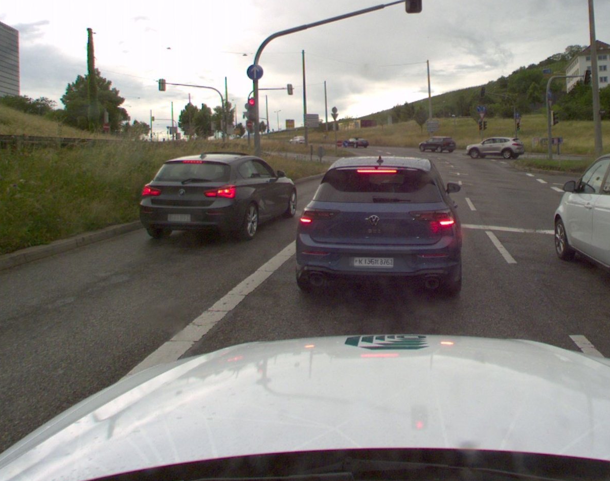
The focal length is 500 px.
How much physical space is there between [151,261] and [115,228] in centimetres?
241

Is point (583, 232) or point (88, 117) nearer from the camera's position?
point (583, 232)

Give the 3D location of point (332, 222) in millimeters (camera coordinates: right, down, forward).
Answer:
(295, -185, 4929)

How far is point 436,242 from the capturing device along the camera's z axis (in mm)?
4708

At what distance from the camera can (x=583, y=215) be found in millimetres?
5637

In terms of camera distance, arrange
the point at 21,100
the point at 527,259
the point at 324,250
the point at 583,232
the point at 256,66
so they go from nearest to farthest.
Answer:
1. the point at 324,250
2. the point at 583,232
3. the point at 527,259
4. the point at 256,66
5. the point at 21,100

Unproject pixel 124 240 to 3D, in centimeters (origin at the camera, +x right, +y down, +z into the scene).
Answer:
(-283, -7, 870)

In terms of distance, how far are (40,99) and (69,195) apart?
7142 centimetres

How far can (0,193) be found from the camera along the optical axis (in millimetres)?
8593

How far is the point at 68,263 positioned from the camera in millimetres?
7385

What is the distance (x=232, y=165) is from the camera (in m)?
8.05

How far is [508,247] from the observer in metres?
7.42

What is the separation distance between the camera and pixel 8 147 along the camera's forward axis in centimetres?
1058

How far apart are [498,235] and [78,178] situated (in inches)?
310

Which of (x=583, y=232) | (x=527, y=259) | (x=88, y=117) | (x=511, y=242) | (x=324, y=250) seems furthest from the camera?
(x=88, y=117)

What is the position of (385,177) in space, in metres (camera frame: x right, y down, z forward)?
(0.84, -0.62, 4.90)

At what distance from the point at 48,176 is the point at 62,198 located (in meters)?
0.94

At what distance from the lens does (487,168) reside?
27.3 m

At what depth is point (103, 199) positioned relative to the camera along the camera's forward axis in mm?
9973

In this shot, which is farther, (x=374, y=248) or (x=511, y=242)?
(x=511, y=242)

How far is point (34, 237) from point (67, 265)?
3.74ft

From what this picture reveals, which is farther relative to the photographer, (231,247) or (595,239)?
(231,247)

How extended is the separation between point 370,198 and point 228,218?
373 centimetres
